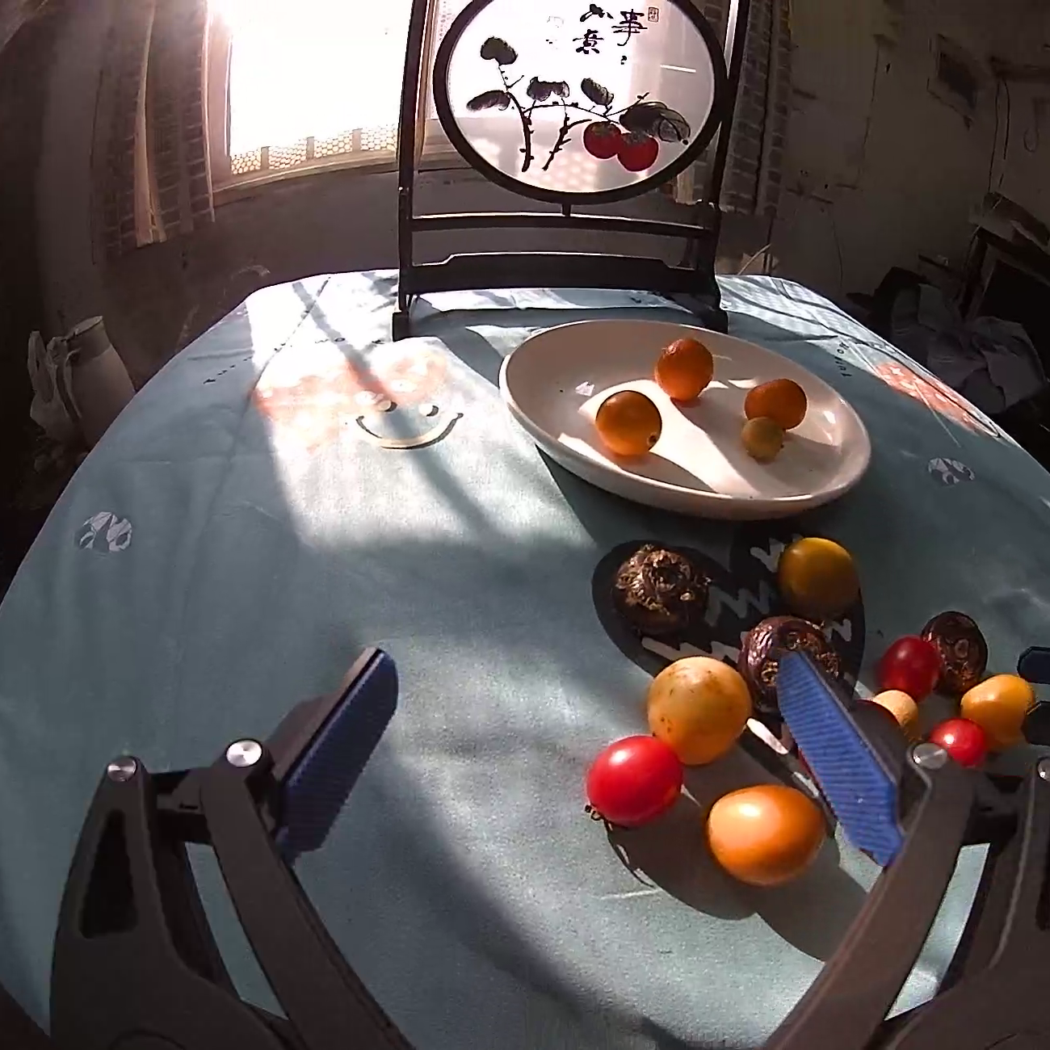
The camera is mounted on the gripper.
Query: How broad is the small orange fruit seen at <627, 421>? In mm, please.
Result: 37 millimeters
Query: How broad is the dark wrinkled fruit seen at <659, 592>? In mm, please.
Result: 40 millimeters
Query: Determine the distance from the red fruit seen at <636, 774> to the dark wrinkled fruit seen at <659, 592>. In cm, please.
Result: 8 centimeters
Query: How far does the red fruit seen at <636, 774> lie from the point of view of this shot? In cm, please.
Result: 14 centimeters
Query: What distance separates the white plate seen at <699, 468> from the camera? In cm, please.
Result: 30 centimeters
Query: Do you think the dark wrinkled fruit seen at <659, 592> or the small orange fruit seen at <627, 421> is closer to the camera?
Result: The dark wrinkled fruit
